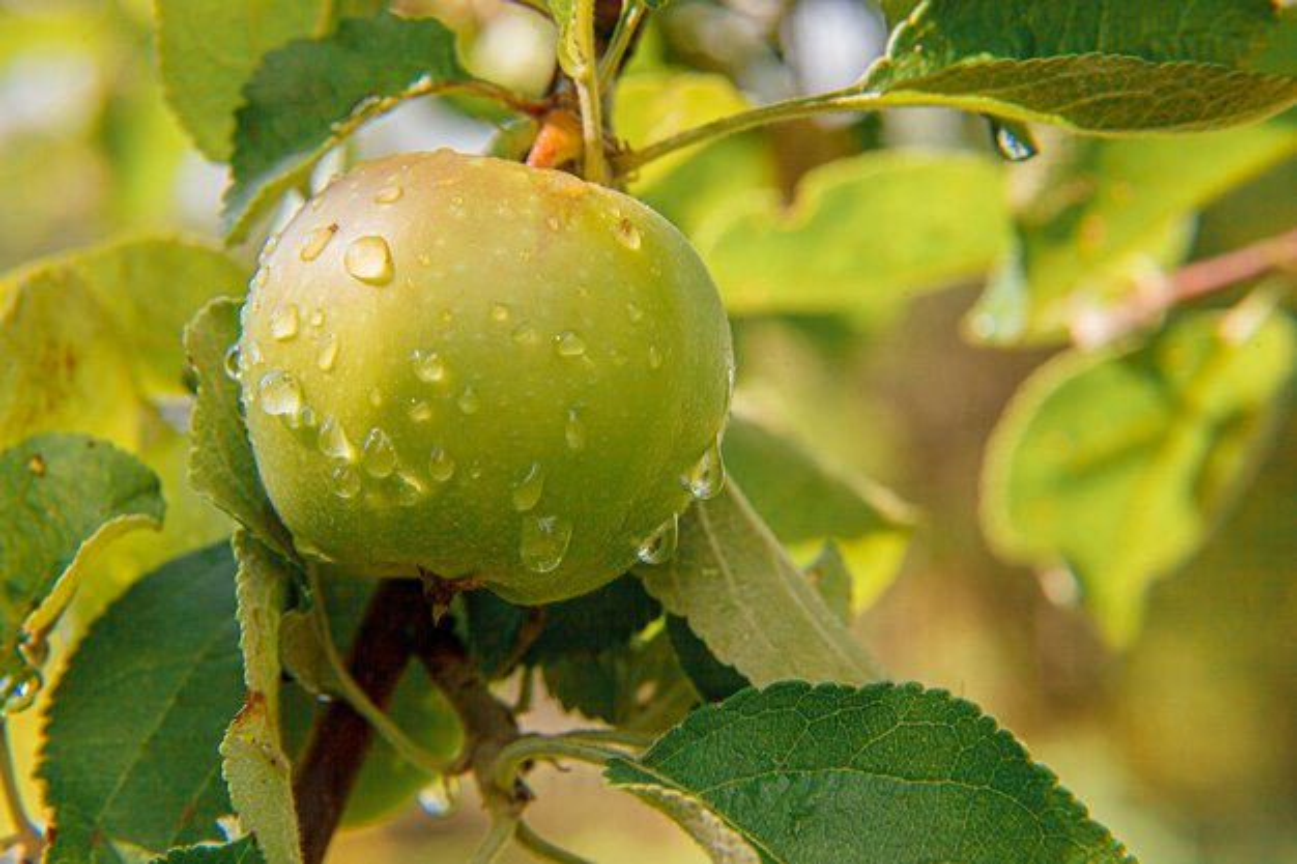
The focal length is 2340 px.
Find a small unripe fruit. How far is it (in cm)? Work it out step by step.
Position in the image: (483, 376)
Edge pixels: (243, 326), (724, 421)
Apparent span = √((724 − 243)² + (421 − 326)²) = 490 px
Physical span ≈ 6.0 cm
Depth = focal length × physical span / apparent span = 2340 × 6.0 / 490 = 28.7 cm
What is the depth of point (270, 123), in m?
0.34
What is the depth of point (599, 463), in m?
0.29
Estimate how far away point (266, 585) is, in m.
0.31
